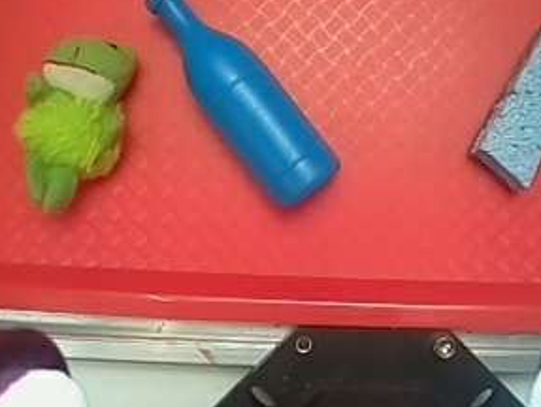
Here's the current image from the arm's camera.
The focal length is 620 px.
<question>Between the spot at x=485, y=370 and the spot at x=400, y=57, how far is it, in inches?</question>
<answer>6</answer>
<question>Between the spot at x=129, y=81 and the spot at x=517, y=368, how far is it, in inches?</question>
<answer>9</answer>
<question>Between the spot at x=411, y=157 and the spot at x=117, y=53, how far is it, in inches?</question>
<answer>6</answer>
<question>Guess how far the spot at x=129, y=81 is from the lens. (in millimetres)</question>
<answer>278</answer>
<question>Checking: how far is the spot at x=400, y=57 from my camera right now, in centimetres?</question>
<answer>29</answer>
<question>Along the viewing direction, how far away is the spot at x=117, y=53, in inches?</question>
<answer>11</answer>
